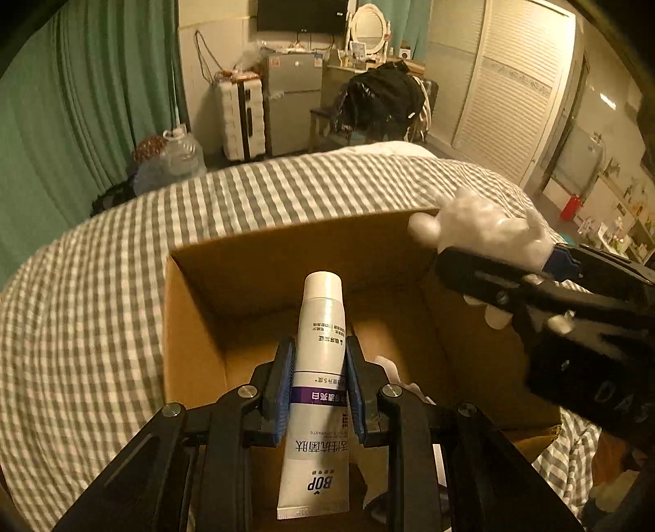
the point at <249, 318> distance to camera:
214 mm
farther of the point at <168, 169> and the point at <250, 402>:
The point at <168, 169>
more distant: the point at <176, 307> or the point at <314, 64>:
The point at <314, 64>
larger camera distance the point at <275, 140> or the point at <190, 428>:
The point at <275, 140>
